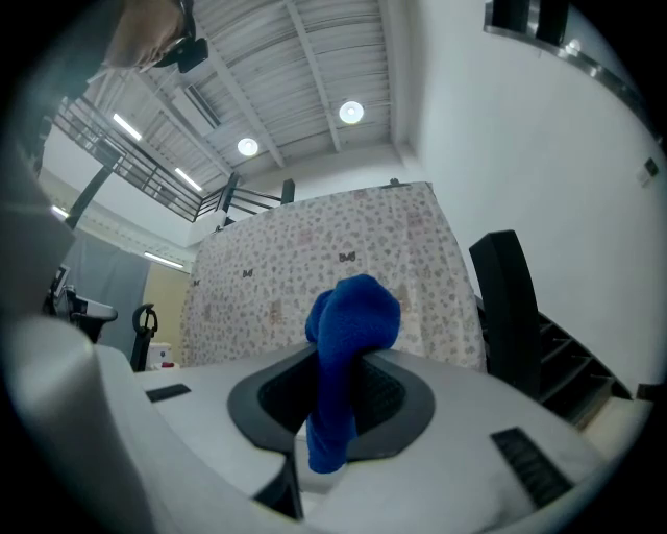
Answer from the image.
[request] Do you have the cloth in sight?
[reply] Yes
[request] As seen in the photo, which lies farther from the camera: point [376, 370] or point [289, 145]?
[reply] Point [289, 145]
